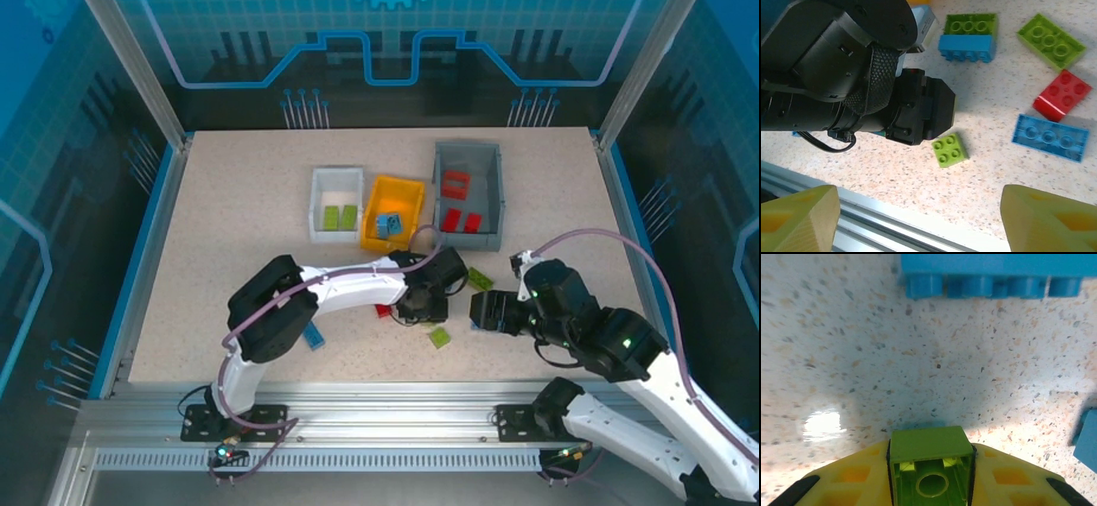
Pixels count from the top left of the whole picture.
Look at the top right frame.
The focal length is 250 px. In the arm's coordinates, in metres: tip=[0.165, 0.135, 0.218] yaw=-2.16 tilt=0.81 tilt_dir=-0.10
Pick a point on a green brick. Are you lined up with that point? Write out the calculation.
Green brick: pixel (1050, 42)
Spot straight below the gripper: (1003, 175)
Error right in the picture ≈ 0.063 m
Error up in the picture ≈ 0.137 m
Picture right, in the arm's axes = (cos(yaw), sin(yaw)) = (cos(-2.16), sin(-2.16)) = (-0.556, -0.831)
Picture up, in the arm's axes = (-sin(yaw), cos(yaw)) = (0.831, -0.556)
Move = error right × picture right + error up × picture up = 0.063 × (-0.556, -0.831) + 0.137 × (0.831, -0.556) = (0.079, -0.129) m
New position = tip + move = (0.165, 0.135) + (0.079, -0.129) = (0.244, 0.006) m
Length of the move = √(0.079² + (-0.129)²) = 0.151 m
Lined up (within 0.02 m)? 0.151 ≥ 0.02, so no
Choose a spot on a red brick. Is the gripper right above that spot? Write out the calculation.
Red brick: pixel (1062, 95)
Spot straight below the gripper: (1003, 175)
Error right in the picture ≈ 0.065 m
Error up in the picture ≈ 0.077 m
Picture right, in the arm's axes = (cos(yaw), sin(yaw)) = (cos(-2.16), sin(-2.16)) = (-0.556, -0.831)
Picture up, in the arm's axes = (-sin(yaw), cos(yaw)) = (0.831, -0.556)
Move = error right × picture right + error up × picture up = 0.065 × (-0.556, -0.831) + 0.077 × (0.831, -0.556) = (0.028, -0.097) m
New position = tip + move = (0.165, 0.135) + (0.028, -0.097) = (0.193, 0.038) m
Length of the move = √(0.028² + (-0.097)²) = 0.101 m
Lined up (within 0.02 m)? 0.101 ≥ 0.02, so no
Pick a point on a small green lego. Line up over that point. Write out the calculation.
Small green lego: pixel (950, 150)
Spot straight below the gripper: (1003, 175)
Error right in the picture ≈ -0.055 m
Error up in the picture ≈ 0.028 m
Picture right, in the arm's axes = (cos(yaw), sin(yaw)) = (cos(-2.16), sin(-2.16)) = (-0.556, -0.831)
Picture up, in the arm's axes = (-sin(yaw), cos(yaw)) = (0.831, -0.556)
Move = error right × picture right + error up × picture up = -0.055 × (-0.556, -0.831) + 0.028 × (0.831, -0.556) = (0.054, 0.030) m
New position = tip + move = (0.165, 0.135) + (0.054, 0.030) = (0.219, 0.165) m
Length of the move = √(0.054² + 0.030²) = 0.062 m
Already lined up (within 0.02 m)? 0.062 ≥ 0.02, so no
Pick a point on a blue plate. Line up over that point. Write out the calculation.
Blue plate: pixel (1050, 136)
Spot straight below the gripper: (1003, 175)
Error right in the picture ≈ 0.050 m
Error up in the picture ≈ 0.037 m
Picture right, in the arm's axes = (cos(yaw), sin(yaw)) = (cos(-2.16), sin(-2.16)) = (-0.556, -0.831)
Picture up, in the arm's axes = (-sin(yaw), cos(yaw)) = (0.831, -0.556)
Move = error right × picture right + error up × picture up = 0.050 × (-0.556, -0.831) + 0.037 × (0.831, -0.556) = (0.003, -0.062) m
New position = tip + move = (0.165, 0.135) + (0.003, -0.062) = (0.168, 0.073) m
Length of the move = √(0.003² + (-0.062)²) = 0.062 m
Already lined up (within 0.02 m)? 0.062 ≥ 0.02, so no
